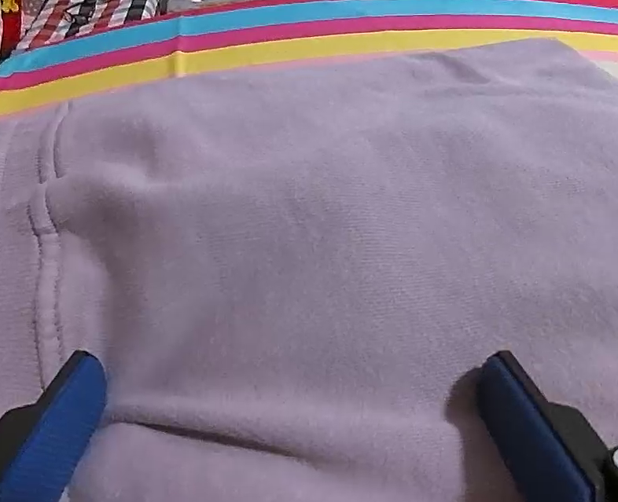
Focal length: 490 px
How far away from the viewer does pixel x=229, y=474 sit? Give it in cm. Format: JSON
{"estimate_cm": 8.5}
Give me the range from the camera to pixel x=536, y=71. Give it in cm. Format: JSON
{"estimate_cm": 22.2}
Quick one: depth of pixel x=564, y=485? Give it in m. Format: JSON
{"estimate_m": 0.067}
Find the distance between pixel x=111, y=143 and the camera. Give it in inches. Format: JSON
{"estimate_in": 5.4}
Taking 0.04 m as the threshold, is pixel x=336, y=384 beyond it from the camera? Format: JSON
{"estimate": true}
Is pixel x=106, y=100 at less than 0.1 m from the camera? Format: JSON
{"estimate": false}
